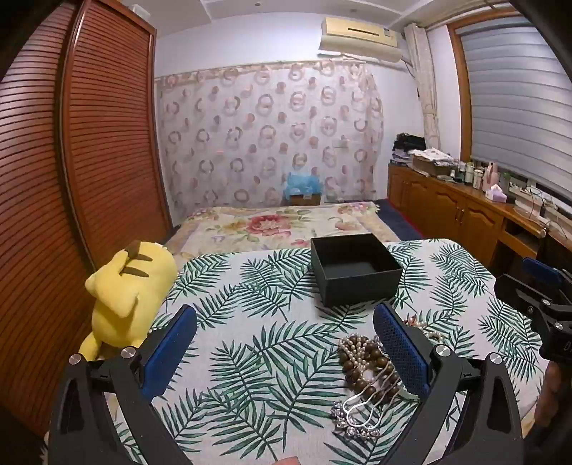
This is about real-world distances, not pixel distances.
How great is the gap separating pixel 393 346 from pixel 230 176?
87.97 inches

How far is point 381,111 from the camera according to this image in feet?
6.101

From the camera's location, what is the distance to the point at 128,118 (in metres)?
0.760

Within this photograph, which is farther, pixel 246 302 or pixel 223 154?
pixel 223 154

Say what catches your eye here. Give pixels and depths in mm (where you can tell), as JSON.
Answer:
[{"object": "yellow plush toy", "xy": [128, 289], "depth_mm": 468}, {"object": "wooden louvred wardrobe", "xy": [72, 161]}, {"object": "beads", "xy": [365, 365], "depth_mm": 227}]

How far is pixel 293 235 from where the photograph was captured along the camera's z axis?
1192mm

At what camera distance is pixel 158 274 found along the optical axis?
0.611m

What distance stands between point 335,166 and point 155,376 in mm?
2310

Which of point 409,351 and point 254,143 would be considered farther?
point 254,143

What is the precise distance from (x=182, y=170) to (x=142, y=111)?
116.7cm

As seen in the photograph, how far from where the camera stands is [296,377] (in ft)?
0.739

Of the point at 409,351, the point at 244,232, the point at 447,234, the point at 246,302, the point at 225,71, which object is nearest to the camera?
the point at 409,351

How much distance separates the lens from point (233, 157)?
2022 mm

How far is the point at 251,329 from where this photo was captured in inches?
11.66

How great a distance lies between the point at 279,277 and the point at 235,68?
2193 millimetres

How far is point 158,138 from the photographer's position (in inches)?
71.88

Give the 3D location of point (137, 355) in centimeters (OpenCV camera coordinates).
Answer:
(-5.5, 4.2, 6.0)

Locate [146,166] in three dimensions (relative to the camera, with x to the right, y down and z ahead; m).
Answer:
(-0.788, -0.436, 1.004)
